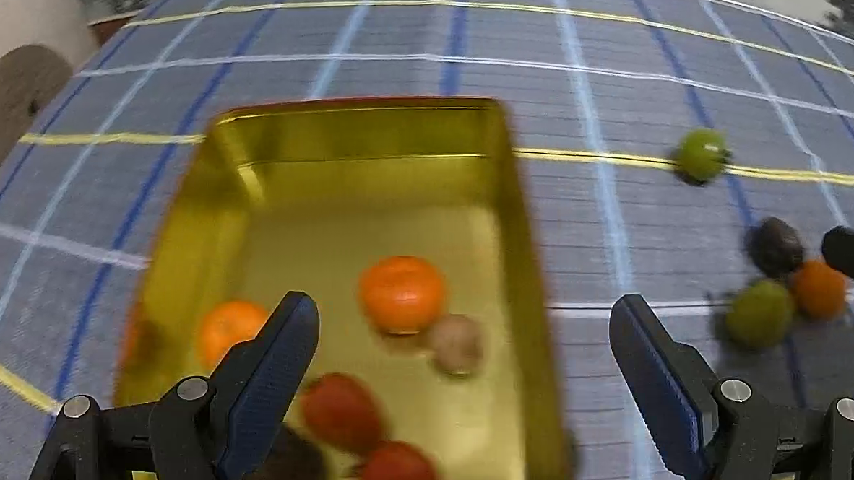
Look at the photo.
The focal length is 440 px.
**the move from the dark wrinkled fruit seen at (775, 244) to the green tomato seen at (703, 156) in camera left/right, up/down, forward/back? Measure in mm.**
left: 27 millimetres / up: 53 millimetres / forward: 46 millimetres

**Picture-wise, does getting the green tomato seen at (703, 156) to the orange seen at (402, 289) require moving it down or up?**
down

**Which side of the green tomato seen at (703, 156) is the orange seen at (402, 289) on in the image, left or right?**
left

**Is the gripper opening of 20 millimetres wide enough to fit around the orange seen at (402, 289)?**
no

